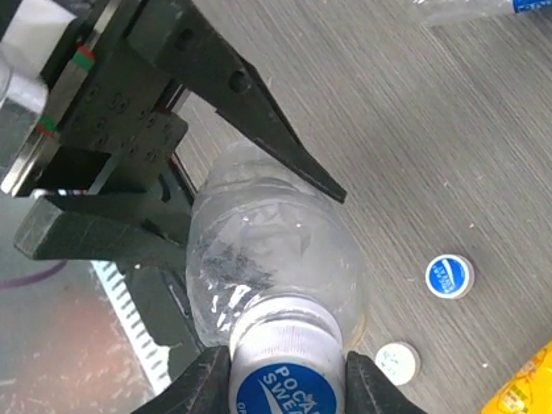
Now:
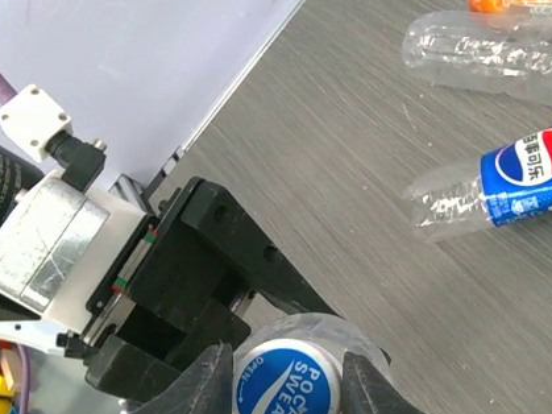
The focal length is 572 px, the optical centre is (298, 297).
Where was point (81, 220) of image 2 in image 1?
moved
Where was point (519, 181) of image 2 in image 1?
out of view
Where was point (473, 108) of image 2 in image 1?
out of view
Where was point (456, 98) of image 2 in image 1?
out of view
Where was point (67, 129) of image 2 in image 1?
out of view
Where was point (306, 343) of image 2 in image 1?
moved
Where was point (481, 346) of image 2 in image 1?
[468, 161]
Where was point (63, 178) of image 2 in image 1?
moved
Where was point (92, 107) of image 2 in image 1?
out of view
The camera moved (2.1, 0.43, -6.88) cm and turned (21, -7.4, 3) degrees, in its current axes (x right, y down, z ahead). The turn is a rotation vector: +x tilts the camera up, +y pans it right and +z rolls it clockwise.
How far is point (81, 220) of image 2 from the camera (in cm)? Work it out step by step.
Same point in image 1: it moved, so can't triangulate
Depth ~ 19.3 cm
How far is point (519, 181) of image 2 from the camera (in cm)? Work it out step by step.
Same point in image 1: out of view, so can't triangulate
Depth ~ 41.0 cm
